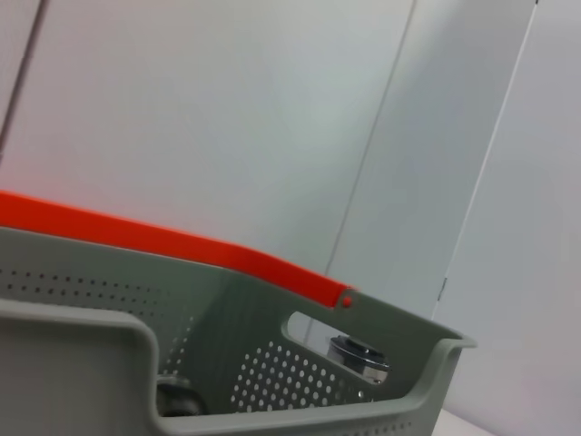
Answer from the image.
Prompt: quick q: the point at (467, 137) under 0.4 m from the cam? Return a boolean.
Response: False

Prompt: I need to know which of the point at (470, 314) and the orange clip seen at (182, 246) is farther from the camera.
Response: The point at (470, 314)

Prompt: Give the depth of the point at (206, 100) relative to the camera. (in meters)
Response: 0.49 m

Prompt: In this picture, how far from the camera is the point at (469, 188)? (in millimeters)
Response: 965 mm

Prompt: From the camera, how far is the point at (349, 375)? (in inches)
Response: 18 in

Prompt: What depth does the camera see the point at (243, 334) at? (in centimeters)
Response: 51 cm

